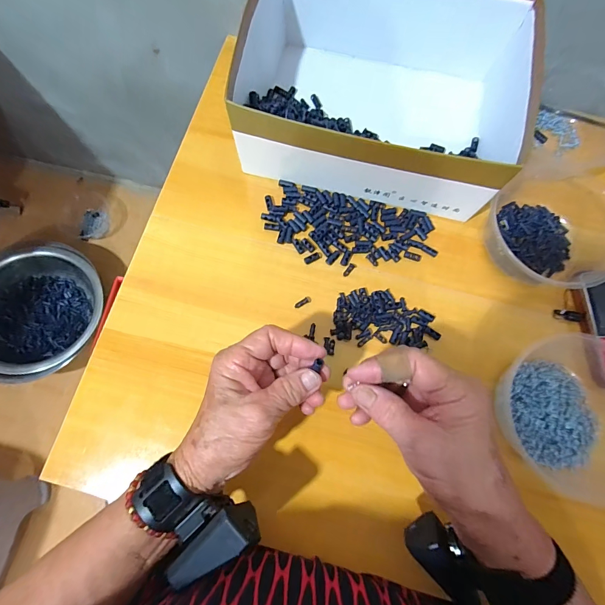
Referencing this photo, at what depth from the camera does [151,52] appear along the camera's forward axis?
547mm

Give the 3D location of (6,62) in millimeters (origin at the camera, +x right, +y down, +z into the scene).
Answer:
(-577, -469, 666)

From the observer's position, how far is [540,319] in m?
0.39

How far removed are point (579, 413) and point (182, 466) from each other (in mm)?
388

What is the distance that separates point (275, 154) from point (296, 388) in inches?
10.54

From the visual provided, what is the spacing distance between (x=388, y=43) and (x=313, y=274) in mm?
344

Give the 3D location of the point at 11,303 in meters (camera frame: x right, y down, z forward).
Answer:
(-0.699, 0.002, 0.819)

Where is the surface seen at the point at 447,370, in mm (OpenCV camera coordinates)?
(99, 47, 233)

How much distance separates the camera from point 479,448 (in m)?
0.22

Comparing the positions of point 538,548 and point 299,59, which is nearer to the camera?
point 538,548

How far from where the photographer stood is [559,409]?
34.9 centimetres

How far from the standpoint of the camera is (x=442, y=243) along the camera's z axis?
0.41 meters

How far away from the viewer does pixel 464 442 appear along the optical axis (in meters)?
0.22

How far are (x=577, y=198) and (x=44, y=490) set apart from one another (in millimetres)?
1115

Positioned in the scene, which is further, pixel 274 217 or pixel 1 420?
pixel 1 420

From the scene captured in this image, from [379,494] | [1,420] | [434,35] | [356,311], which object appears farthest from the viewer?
[1,420]

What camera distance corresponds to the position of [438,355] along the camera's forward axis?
0.37 meters

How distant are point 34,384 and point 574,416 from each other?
1.10 meters

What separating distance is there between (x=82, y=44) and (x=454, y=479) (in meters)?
0.78

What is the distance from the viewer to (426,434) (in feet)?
0.74

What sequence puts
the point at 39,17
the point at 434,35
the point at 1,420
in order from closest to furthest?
1. the point at 434,35
2. the point at 39,17
3. the point at 1,420

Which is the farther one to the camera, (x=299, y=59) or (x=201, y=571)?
(x=299, y=59)

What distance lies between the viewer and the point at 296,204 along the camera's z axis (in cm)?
41.3
